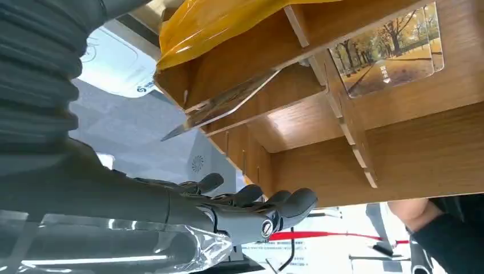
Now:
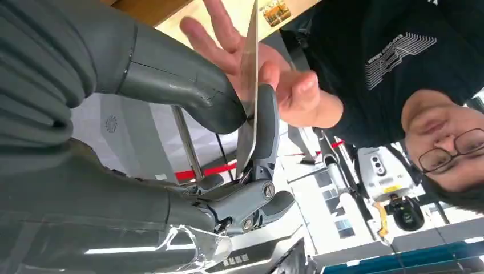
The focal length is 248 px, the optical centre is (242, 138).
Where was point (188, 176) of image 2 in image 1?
hidden
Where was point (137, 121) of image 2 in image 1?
[220, 169]
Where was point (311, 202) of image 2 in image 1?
out of view
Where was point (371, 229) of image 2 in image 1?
out of view
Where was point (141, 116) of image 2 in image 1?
[225, 164]
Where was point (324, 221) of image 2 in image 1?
out of view
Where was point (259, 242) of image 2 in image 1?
out of view
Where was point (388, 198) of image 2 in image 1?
out of view
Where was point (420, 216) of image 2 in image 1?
out of view
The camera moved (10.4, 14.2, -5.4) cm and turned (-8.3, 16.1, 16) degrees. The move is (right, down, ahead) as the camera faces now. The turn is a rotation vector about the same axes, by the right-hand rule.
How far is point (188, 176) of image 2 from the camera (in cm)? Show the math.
Match in image 1: hidden, so can't triangulate
Estimated depth ≈ 152.4 cm
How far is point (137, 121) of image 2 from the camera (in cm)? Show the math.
Match in image 1: (220, 169)
Lens distortion: small
With the camera's turn undone = (220, 169) rotated by (8.3, -16.1, -16) degrees = (152, 149)
Parallax in y = 149 − 121 = 28 px
Pixels from centre = 149 − 138 = 11 px
Depth = (focal length × move down − pixels from centre × move ahead) / parallax = (248 × 14.2 − 11 × (-5.4)) / 28 = (3521.6 − (-59.4)) / 28 = 3581 / 28 = 127.9 cm
